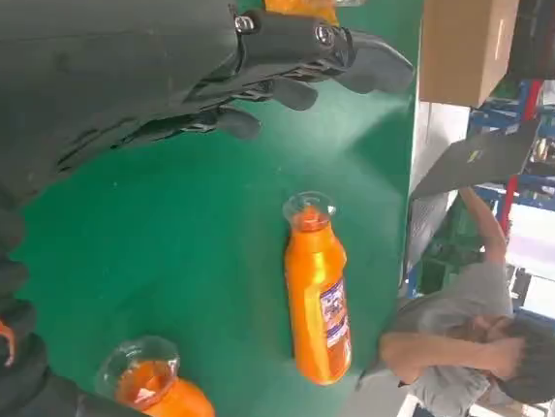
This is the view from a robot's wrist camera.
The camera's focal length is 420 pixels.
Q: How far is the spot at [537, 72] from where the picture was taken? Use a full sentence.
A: Looking through the camera, the spot at [537, 72] is about 1.602 m away.
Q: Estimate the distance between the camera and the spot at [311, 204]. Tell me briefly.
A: The depth of the spot at [311, 204] is 0.524 m.
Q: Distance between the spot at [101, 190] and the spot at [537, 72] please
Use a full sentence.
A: As the crow flies, the spot at [101, 190] to the spot at [537, 72] is 1.826 m.
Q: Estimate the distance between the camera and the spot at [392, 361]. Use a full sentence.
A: From the lens, the spot at [392, 361] is about 0.979 m away.
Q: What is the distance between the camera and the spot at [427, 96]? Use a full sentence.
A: Along the camera's viewing axis, the spot at [427, 96] is 0.837 m out.
